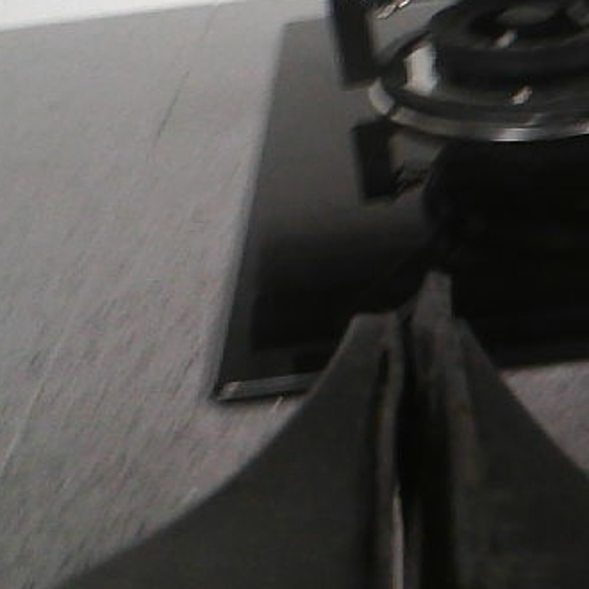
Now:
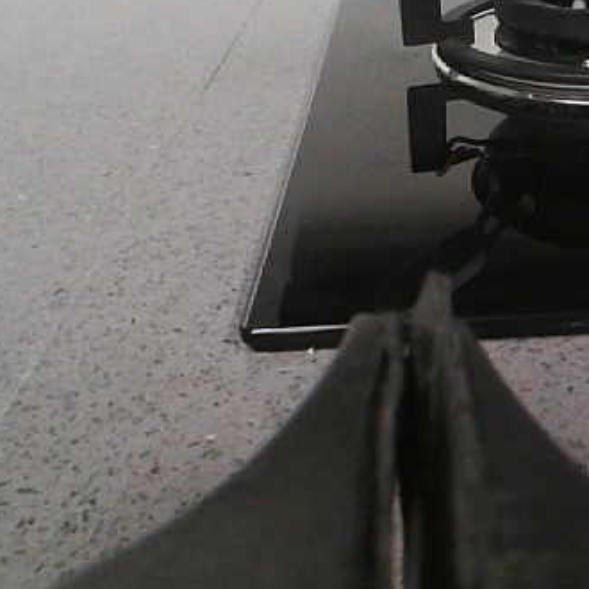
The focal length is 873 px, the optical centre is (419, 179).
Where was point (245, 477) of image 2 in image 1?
on the gripper
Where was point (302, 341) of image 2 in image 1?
[271, 392]
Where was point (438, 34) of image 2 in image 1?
[373, 78]
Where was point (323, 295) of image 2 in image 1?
[285, 346]
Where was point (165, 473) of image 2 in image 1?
hidden
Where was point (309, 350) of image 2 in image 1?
[277, 401]
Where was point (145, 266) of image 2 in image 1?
[115, 328]
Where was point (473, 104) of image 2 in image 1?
[413, 141]
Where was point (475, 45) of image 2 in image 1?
[409, 86]
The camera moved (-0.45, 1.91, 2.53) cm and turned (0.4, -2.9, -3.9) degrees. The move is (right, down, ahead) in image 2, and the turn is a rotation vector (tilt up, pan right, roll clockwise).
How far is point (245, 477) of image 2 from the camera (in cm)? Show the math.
In image 1: it moves with the camera, so can't triangulate
Estimated depth ≈ 7.6 cm
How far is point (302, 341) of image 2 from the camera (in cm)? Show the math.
In image 1: (271, 392)
Lens distortion: small
With the camera's turn undone = (271, 392) rotated by (-0.4, 2.9, 3.9) degrees = (302, 388)
Shift in y = 388 - 341 = 47 px
Pixels from centre = 388 - 179 = 209 px
Depth = (focal length * move down - pixels from centre * move ahead) / shift = (873 * 1.91 - 209 * 2.53) / 47 = (1667.43 - 528.77) / 47 = 1138.66 / 47 = 24.2 cm
